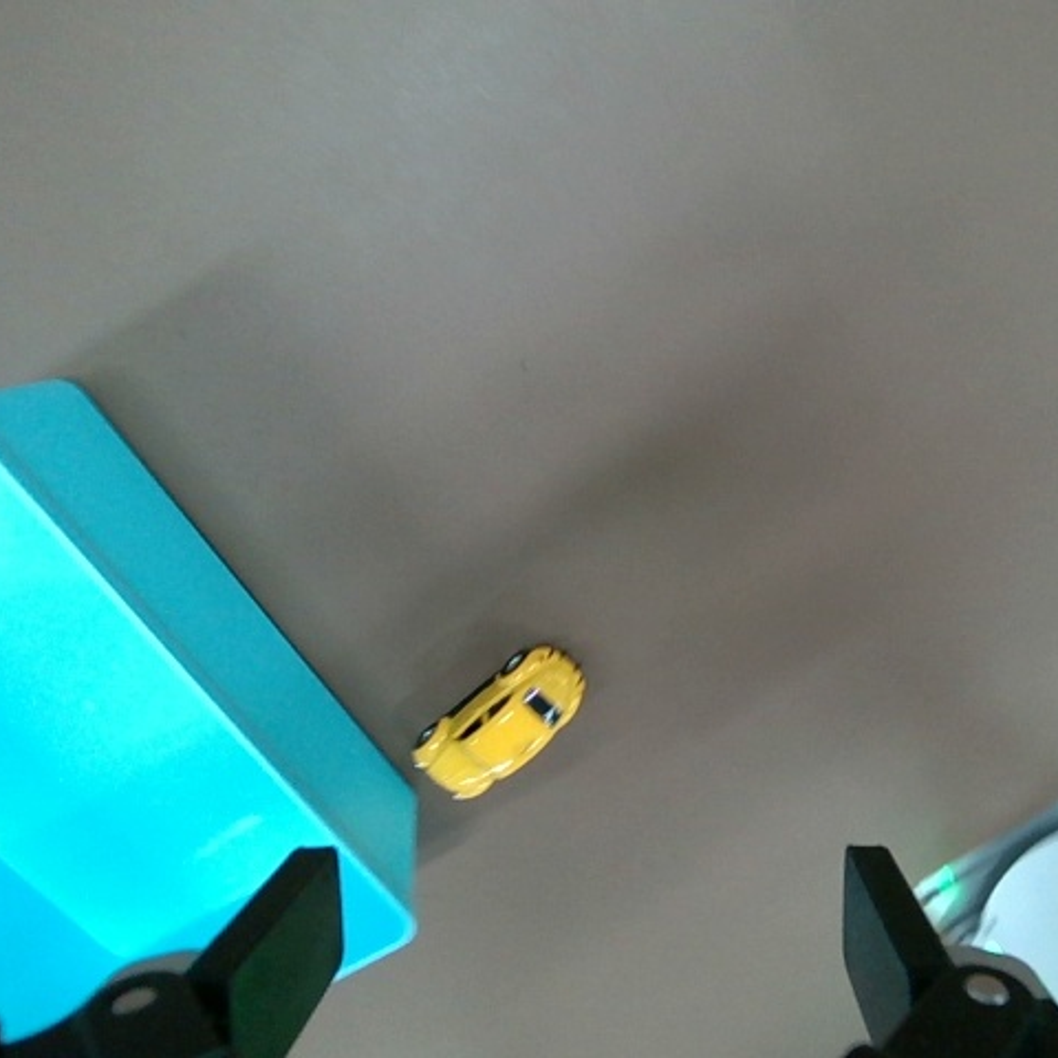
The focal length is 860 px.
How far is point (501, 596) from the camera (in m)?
0.478
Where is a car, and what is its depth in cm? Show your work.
Position in the image: (503, 719)
Edge pixels: (433, 782), (576, 664)
Size in pixels = √((576 - 433)² + (782 - 664)²) = 185 px
Actual size ≈ 10.6 cm
Depth = focal length × actual size / size in pixels = 860 × 10.6 / 185 = 49.3 cm
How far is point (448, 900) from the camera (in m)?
0.550
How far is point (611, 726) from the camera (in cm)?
51.8
